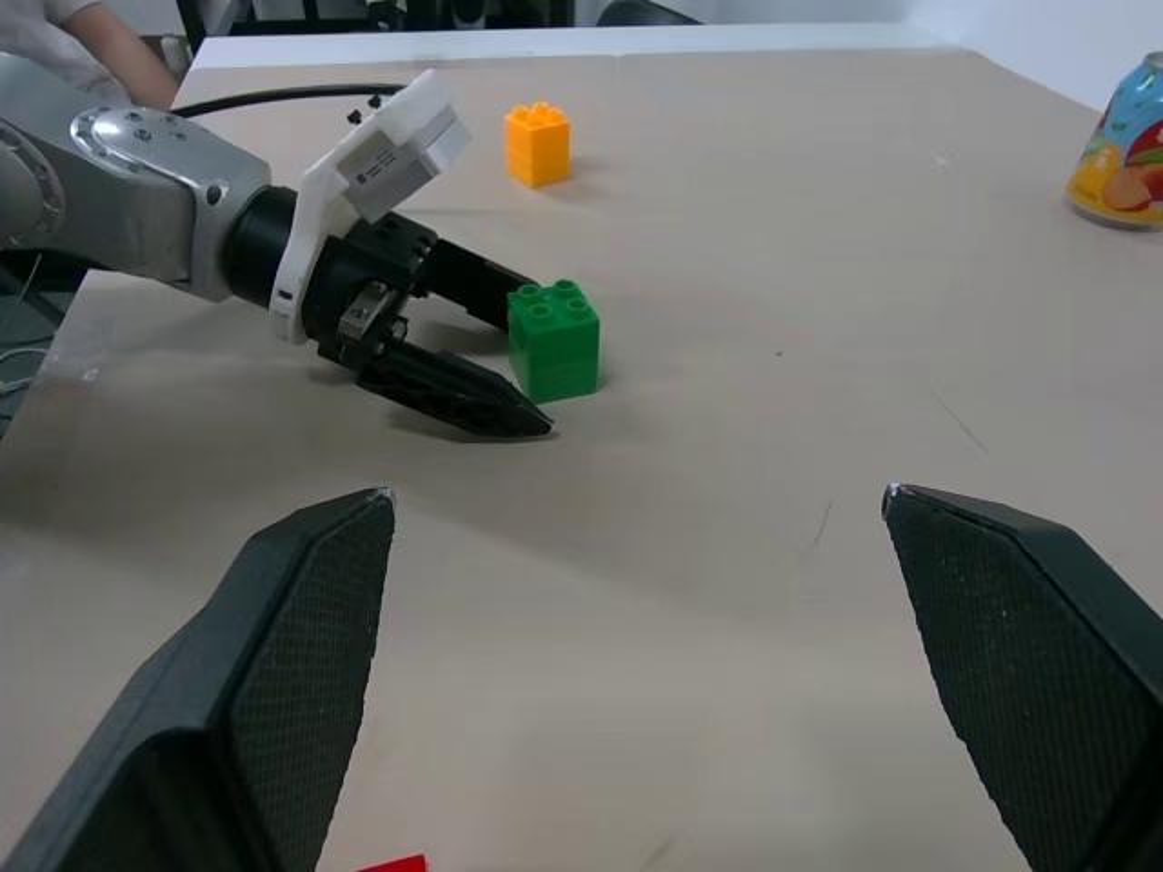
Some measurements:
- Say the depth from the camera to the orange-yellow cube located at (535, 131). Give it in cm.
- It's roughly 43.1 centimeters from the lens.
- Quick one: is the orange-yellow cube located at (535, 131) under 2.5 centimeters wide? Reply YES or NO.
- NO
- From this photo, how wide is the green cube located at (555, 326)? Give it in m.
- Around 0.037 meters across.
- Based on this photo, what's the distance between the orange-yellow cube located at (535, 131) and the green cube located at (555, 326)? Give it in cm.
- Straight line: 20.4 centimeters.
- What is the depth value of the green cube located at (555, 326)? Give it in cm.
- That's 28.3 centimeters.
